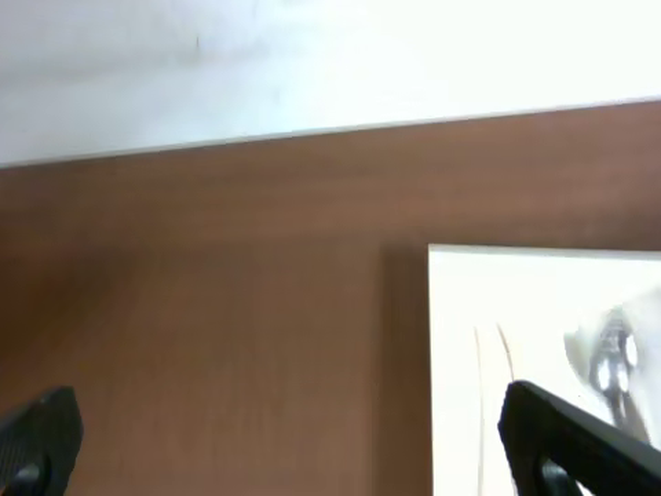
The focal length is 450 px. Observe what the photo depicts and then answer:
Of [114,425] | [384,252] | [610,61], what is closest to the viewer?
[114,425]

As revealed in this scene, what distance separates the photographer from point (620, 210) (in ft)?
1.503

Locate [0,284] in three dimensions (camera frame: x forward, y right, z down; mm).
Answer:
(473, -374, 41)

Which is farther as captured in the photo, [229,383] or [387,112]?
[387,112]

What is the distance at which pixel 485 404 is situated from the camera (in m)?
0.370

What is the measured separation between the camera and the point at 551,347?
1.279 feet

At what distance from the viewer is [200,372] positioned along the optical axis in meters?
0.401

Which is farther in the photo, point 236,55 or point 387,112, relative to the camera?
point 387,112

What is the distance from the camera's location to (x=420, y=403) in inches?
14.73

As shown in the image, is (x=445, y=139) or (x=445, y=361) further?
(x=445, y=139)

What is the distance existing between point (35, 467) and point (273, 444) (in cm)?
31.3

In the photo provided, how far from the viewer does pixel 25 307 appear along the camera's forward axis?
0.453 meters

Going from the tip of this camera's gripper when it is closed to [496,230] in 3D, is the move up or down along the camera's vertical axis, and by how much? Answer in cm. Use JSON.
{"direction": "up", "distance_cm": 5.1}

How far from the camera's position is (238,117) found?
1.750 ft

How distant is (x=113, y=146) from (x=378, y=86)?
0.343 metres

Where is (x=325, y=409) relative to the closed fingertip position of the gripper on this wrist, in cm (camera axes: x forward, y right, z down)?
(28.2, 0.4, 10.2)

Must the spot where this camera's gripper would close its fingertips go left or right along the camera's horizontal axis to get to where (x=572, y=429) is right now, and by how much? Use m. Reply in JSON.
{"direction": "right", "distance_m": 0.049}

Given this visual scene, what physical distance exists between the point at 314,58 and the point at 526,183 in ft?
0.850

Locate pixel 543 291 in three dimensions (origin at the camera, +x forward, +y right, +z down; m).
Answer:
(0.405, 0.184, 0.038)

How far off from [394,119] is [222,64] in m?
0.212

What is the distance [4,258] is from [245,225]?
29.1 cm

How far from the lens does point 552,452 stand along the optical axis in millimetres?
81

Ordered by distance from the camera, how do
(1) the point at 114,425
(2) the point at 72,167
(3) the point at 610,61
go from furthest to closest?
(2) the point at 72,167
(3) the point at 610,61
(1) the point at 114,425

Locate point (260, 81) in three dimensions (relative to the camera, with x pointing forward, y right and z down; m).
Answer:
(0.494, -0.078, -0.185)

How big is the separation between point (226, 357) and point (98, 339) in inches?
5.39

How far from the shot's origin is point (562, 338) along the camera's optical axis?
1.293 feet

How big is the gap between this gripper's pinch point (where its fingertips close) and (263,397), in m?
0.310
